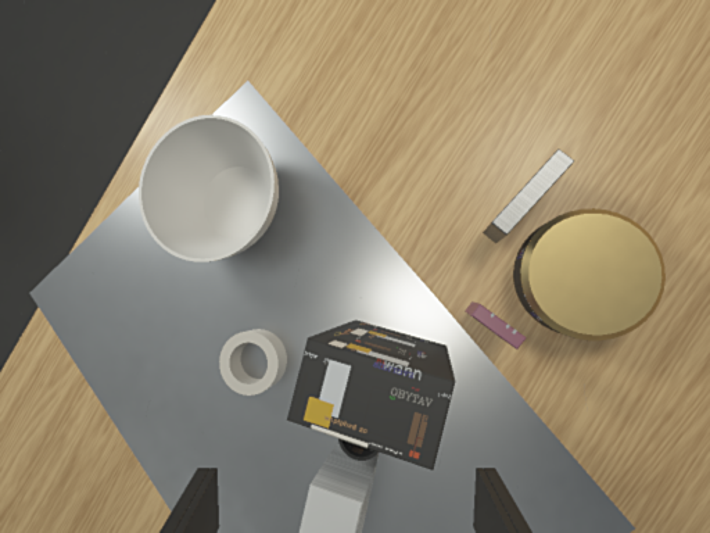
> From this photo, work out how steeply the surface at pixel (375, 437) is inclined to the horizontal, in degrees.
Around 0°.
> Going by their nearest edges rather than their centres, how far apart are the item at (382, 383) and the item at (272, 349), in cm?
Around 5 cm.
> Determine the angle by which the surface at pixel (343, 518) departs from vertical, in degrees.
Around 90°.
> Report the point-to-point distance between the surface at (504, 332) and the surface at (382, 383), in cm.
Around 10 cm.
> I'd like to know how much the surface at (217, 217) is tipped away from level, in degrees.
Around 0°.
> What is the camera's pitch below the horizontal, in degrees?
Around 78°.
